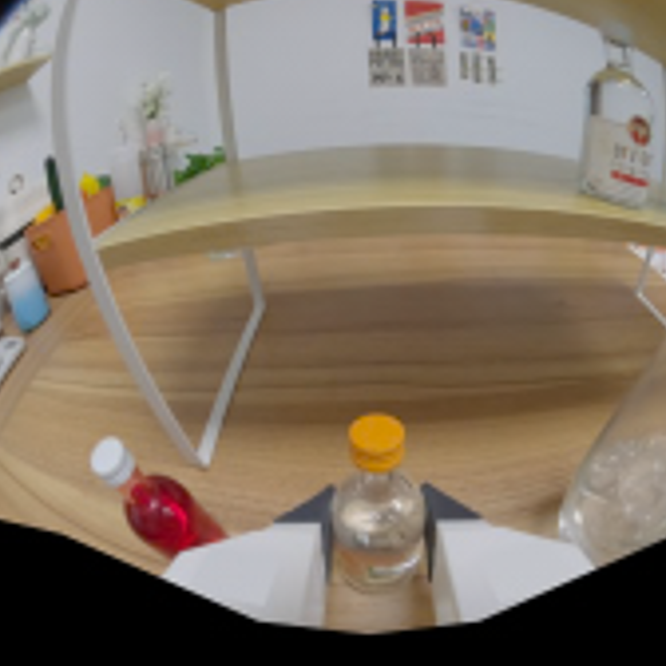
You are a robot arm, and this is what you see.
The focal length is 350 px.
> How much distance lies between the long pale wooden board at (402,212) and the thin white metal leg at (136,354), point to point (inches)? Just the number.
5.4
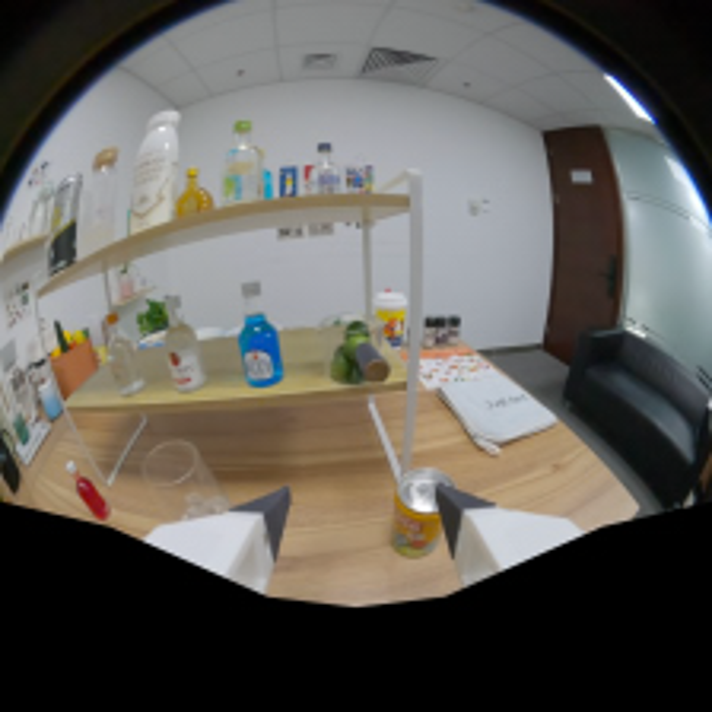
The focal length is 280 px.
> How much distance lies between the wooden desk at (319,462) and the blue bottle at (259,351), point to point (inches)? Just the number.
8.2
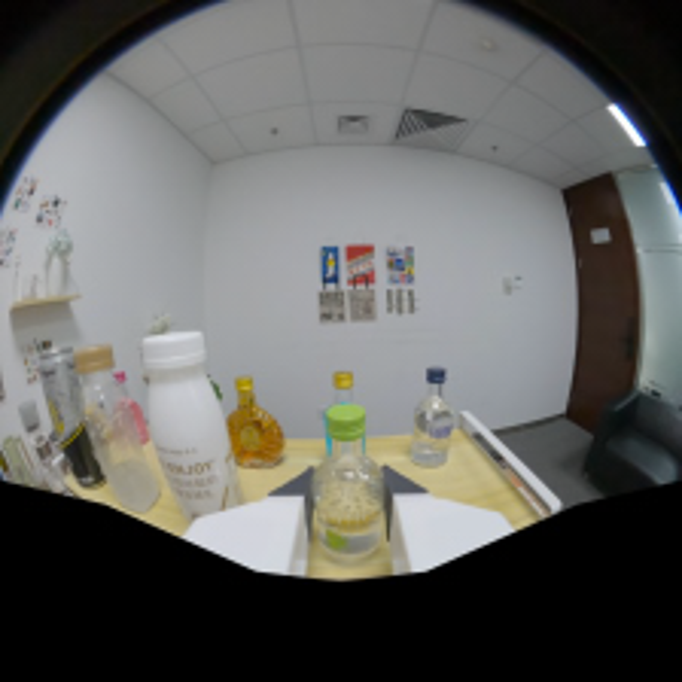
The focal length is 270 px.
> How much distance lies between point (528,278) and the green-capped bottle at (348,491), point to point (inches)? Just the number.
99.5
